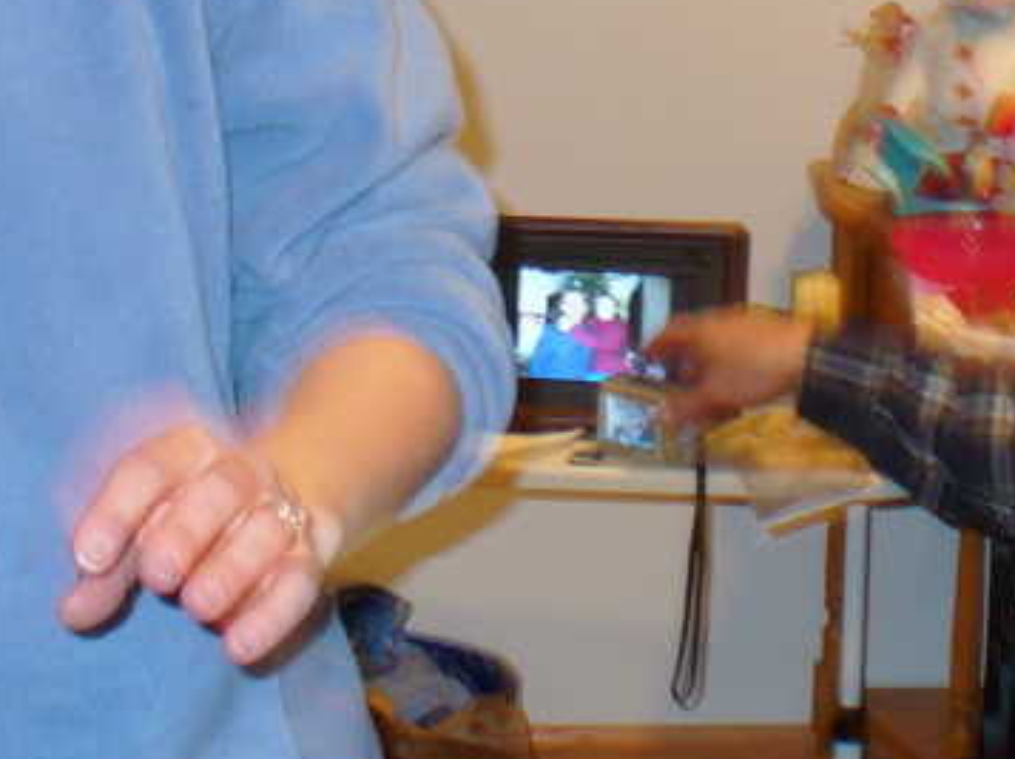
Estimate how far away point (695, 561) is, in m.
2.392
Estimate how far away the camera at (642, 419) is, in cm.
240.0
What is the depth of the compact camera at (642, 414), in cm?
240.0
